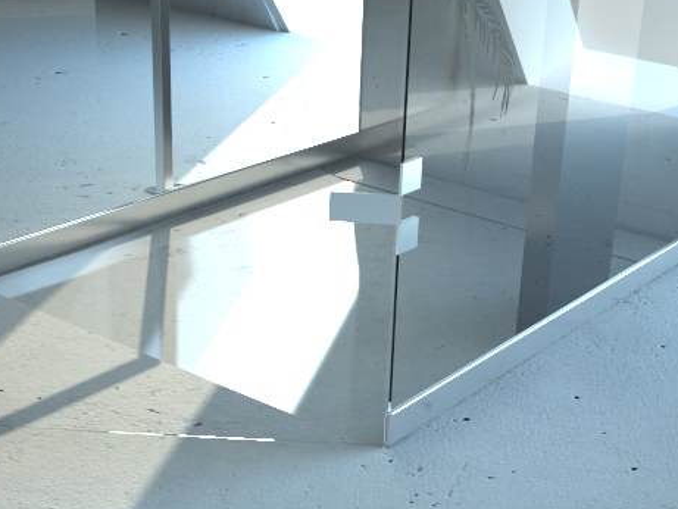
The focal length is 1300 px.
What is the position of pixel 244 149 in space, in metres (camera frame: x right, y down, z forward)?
(-0.13, -0.15, 1.89)

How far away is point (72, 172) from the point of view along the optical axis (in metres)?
1.92

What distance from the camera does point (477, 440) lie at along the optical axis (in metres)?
2.08

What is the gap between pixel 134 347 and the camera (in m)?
2.01

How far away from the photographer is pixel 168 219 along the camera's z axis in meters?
1.93

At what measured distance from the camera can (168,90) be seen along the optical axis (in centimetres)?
187

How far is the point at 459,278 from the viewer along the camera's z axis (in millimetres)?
2098

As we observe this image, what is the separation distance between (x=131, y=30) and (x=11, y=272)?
1.37 feet

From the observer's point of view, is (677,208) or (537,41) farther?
(677,208)

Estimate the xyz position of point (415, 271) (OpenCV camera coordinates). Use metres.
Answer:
(0.12, 0.03, 1.99)

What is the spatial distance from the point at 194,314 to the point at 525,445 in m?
0.56

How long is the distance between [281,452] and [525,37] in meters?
0.76

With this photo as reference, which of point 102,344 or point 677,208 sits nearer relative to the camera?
point 102,344

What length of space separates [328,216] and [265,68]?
23 cm

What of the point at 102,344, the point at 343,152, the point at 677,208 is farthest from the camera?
the point at 677,208

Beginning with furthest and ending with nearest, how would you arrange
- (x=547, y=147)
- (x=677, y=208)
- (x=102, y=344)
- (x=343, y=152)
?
(x=677, y=208) → (x=547, y=147) → (x=102, y=344) → (x=343, y=152)

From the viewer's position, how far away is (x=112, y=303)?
199 centimetres

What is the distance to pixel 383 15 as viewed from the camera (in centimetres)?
181

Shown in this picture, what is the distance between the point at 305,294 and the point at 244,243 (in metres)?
0.12

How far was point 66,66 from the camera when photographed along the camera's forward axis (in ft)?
6.11

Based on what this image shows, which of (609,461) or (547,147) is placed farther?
(547,147)

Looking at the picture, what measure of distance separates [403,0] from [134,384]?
72 cm

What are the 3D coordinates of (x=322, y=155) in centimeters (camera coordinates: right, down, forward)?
(-2, -14, 188)
